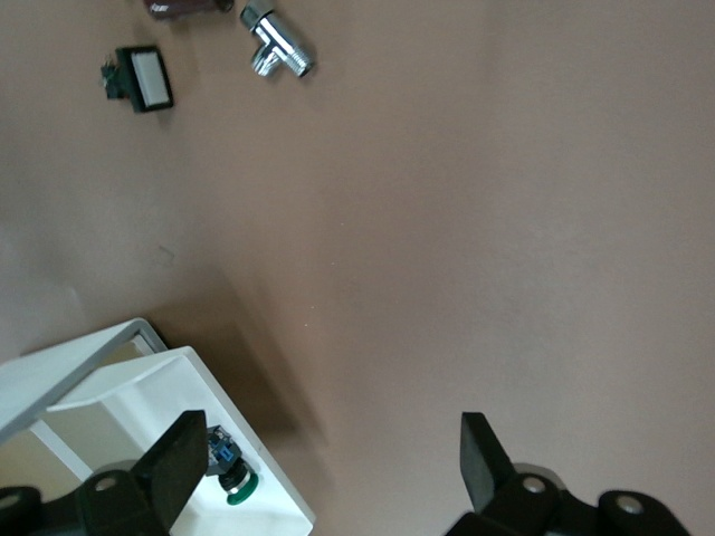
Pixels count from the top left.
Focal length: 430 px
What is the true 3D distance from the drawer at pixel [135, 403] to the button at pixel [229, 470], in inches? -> Approximately 5.4 in.
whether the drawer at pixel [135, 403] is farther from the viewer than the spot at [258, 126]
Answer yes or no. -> yes
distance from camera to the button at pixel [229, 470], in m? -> Approximately 0.443 m.
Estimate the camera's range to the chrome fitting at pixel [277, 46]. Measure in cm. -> Approximately 31.1 cm.
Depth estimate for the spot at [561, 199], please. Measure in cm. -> Looks like 31.2 cm.
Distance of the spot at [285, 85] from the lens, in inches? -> Maybe 13.4 in.
